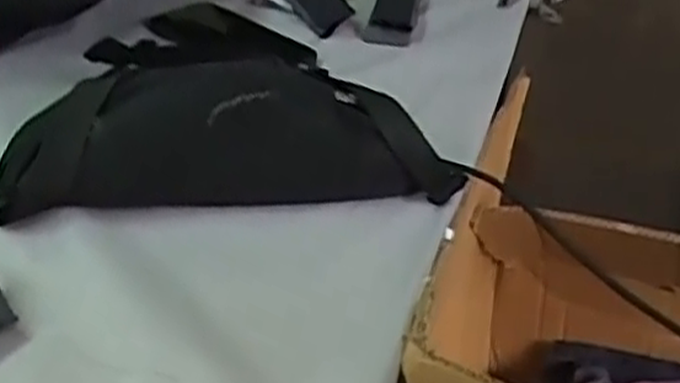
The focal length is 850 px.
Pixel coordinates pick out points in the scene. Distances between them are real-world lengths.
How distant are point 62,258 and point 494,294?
1.953 feet

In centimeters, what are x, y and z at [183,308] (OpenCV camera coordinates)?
(-9.2, 6.9, 50.2)

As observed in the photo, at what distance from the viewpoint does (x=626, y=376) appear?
95.8 cm

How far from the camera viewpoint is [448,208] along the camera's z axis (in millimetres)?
594

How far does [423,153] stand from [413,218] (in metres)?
0.05

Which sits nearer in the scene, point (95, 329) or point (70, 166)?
point (95, 329)

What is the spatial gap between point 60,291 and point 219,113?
0.532 ft

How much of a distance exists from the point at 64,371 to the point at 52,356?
14 mm

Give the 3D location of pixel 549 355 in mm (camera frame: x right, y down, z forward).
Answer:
(245, 192, 982)

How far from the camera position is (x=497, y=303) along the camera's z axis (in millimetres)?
1011

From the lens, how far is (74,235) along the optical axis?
55.7cm

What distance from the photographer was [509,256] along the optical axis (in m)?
0.94

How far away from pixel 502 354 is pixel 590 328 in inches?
5.77

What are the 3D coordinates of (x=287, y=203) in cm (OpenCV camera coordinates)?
(-3.7, 0.9, 59.6)

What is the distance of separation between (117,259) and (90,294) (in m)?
0.04

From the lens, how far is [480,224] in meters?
0.81

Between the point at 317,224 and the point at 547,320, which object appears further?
the point at 547,320

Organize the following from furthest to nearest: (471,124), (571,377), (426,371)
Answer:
(571,377)
(471,124)
(426,371)

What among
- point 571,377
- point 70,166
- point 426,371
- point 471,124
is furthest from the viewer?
point 571,377

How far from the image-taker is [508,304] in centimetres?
101.4

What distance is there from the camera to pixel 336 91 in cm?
60.3

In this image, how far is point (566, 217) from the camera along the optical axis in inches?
30.39

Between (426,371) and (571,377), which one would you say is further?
(571,377)
